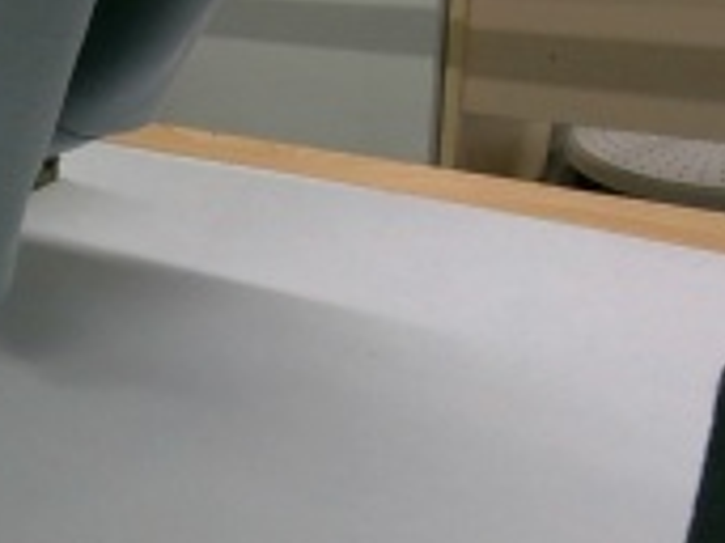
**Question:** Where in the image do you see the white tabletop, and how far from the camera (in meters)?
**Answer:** 362,464, 0.285 meters

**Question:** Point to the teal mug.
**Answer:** I'd need a view that shows the teal mug, and this one doesn't.

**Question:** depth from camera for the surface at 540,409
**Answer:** 0.317 meters, roughly.

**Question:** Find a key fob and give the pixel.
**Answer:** I can't tell, because I don't see any key fob.

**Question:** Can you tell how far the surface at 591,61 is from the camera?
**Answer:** About 1.425 meters.

